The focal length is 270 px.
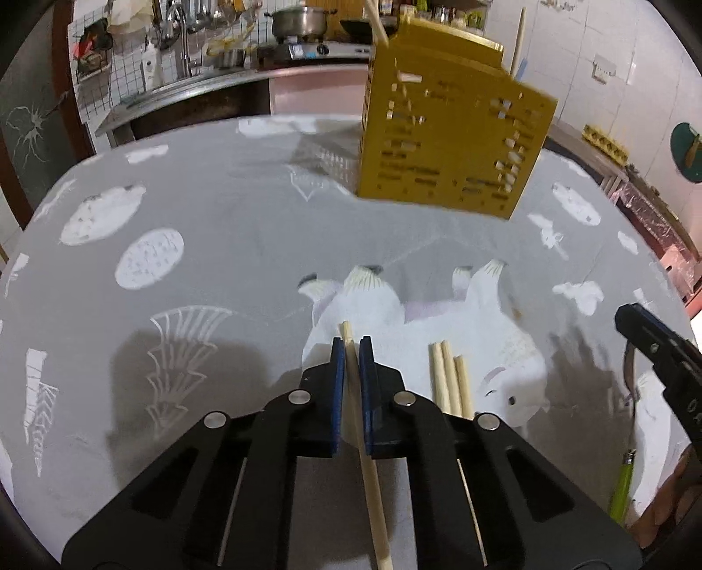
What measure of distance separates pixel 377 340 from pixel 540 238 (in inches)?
7.80

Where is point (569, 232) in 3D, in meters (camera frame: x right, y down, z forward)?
(0.248, -0.053, 0.231)

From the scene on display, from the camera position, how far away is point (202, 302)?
143 millimetres

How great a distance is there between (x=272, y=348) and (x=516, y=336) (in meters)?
0.14

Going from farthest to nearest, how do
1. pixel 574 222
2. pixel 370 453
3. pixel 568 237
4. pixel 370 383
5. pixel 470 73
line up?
pixel 574 222 > pixel 568 237 > pixel 470 73 > pixel 370 383 > pixel 370 453

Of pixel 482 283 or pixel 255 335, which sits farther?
pixel 482 283

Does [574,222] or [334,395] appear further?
[574,222]

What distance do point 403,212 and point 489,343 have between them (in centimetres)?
12.0

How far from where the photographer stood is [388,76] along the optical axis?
5.57 inches

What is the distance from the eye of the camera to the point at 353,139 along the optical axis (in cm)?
28.6

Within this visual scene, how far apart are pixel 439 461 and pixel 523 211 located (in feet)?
0.89

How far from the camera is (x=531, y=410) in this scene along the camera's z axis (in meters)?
0.12

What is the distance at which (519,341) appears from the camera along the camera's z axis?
0.471ft

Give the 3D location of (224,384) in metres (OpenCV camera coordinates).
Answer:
(-0.062, 0.052, 0.116)

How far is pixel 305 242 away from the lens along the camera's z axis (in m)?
0.18

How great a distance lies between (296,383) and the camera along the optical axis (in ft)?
0.40

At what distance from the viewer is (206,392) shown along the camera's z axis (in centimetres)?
11.2

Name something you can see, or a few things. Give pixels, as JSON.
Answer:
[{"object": "pale wooden chopstick", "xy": [356, 390]}]
